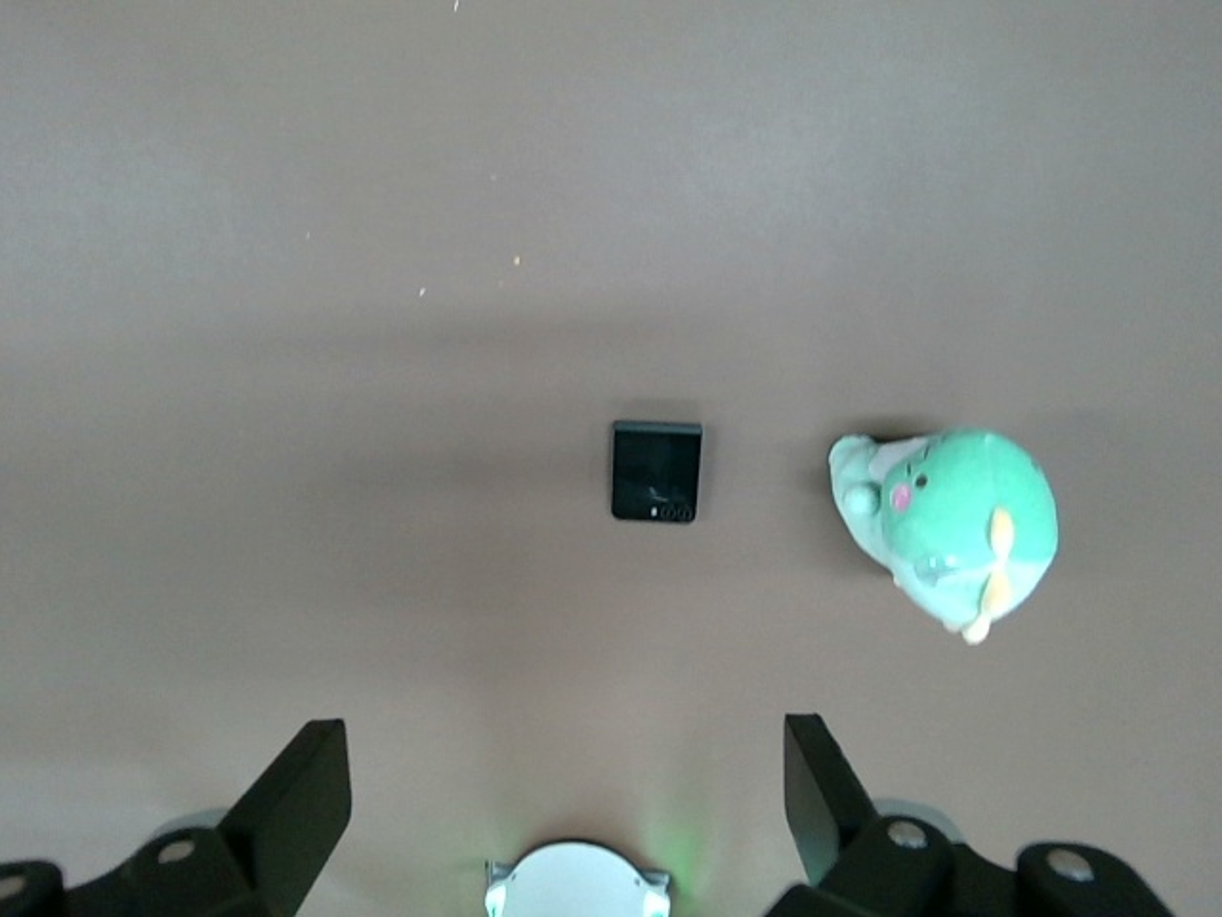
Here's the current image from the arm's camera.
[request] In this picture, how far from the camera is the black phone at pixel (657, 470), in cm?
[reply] 60.8 centimetres
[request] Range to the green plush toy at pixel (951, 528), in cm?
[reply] 44.0 centimetres
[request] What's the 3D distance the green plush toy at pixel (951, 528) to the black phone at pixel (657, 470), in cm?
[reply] 23.9 centimetres
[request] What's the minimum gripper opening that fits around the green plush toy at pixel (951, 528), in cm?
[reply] 14.3 centimetres
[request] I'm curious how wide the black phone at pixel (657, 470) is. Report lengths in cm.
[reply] 7.2 centimetres
